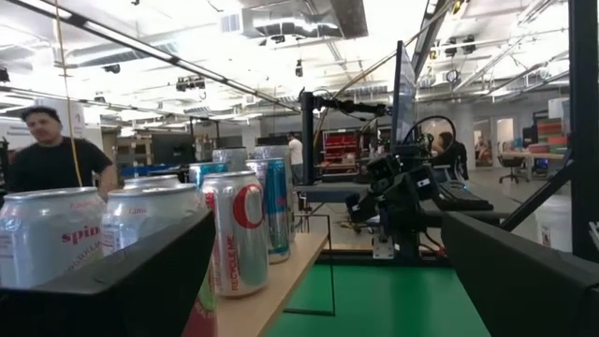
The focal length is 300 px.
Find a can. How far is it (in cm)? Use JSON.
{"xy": [231, 190], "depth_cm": 29.6}
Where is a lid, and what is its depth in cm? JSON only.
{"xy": [59, 192], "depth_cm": 21.1}
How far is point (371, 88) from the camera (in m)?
4.593
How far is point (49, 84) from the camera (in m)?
3.962
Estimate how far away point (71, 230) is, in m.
0.208
